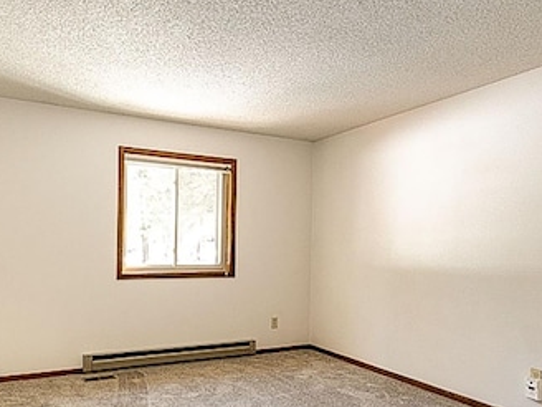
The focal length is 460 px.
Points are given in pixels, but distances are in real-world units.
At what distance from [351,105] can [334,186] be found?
1.10 m

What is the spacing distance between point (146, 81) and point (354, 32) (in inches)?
55.5

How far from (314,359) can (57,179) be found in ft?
9.47

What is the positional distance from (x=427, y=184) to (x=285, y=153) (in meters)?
1.58

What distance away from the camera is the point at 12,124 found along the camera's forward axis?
3.46 m

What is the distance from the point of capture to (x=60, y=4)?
217 cm

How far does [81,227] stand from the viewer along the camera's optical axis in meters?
3.70

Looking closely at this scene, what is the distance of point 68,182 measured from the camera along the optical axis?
3.67 m

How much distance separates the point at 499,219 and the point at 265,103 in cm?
185

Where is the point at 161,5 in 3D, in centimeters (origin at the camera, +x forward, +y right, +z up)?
(224, -53, 93)

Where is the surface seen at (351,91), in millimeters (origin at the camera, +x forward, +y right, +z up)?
(3576, 545, 788)

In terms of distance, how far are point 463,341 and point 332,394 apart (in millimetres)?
1001

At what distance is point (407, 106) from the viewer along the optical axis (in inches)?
157

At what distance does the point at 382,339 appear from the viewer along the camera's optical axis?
4131 millimetres

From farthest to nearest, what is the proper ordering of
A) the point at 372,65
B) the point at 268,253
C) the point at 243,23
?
the point at 268,253 → the point at 372,65 → the point at 243,23

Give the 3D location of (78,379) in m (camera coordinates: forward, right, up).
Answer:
(3.39, -1.54, -1.41)

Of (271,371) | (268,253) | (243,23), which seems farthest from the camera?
(268,253)

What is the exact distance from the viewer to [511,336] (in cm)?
320

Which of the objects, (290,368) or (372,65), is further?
(290,368)

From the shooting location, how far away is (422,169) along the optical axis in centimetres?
393

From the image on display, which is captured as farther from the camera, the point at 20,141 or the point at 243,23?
the point at 20,141

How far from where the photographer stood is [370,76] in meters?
3.30
